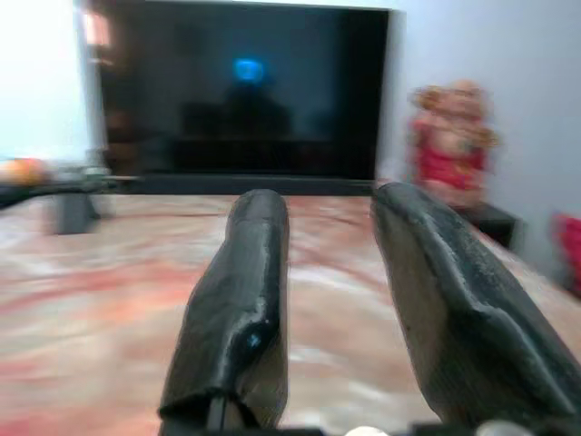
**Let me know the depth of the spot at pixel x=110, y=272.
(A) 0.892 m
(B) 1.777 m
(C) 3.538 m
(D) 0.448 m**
(D) 0.448 m

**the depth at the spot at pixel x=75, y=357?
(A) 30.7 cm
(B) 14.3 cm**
(A) 30.7 cm

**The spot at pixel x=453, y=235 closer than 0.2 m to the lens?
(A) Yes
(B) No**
(A) Yes

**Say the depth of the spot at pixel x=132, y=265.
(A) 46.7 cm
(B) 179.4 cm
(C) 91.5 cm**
(A) 46.7 cm

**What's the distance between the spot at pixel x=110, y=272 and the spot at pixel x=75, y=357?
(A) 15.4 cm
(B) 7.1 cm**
(A) 15.4 cm

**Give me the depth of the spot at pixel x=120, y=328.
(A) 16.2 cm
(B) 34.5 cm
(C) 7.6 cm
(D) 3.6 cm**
(B) 34.5 cm

